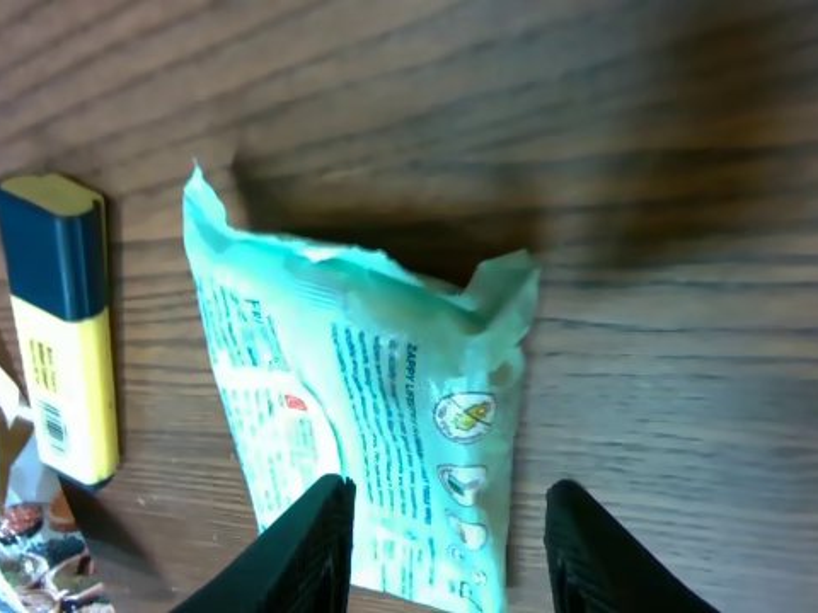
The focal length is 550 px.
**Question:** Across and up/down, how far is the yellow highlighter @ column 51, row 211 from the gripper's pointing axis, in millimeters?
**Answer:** left by 98 mm and up by 36 mm

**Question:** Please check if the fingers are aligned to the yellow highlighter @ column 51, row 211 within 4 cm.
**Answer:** no

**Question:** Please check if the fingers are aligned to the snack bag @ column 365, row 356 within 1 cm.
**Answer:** no

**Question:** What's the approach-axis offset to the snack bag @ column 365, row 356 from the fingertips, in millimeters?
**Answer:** 25 mm

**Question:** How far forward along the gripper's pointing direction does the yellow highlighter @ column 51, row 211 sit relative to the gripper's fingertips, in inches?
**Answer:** 2.3 in

